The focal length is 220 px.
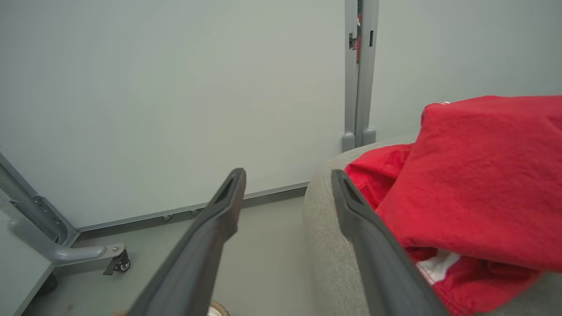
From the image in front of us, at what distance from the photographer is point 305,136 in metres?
0.627

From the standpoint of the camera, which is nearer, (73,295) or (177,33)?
(177,33)

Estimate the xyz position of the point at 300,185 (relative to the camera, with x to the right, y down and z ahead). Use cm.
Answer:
(6.8, 9.7, 72.1)

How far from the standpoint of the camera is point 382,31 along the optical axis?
506 mm

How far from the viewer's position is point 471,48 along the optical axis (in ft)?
1.796

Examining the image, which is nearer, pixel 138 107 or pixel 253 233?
pixel 138 107

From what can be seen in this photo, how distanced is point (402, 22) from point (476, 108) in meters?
0.459

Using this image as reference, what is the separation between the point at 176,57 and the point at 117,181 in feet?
1.340

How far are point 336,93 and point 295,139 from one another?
0.169 m

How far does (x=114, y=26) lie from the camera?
0.423 metres

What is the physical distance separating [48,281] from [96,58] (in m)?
0.666

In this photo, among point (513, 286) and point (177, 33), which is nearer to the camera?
point (513, 286)

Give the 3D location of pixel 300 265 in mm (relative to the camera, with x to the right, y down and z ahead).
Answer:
(51, 283, 556)

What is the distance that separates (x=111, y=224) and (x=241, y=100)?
61.5 centimetres

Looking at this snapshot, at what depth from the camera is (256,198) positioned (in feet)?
2.605

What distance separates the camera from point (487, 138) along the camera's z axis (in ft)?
0.489

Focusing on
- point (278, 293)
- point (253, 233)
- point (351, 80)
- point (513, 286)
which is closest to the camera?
point (513, 286)

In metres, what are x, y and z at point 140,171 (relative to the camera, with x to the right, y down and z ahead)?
(-0.407, 0.041, 0.612)

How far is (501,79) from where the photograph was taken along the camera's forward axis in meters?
0.604

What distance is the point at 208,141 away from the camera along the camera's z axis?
593mm

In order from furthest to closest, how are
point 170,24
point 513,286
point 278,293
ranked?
point 278,293 > point 170,24 > point 513,286

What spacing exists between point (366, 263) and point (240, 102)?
52.9cm

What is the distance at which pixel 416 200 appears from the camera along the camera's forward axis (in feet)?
0.568
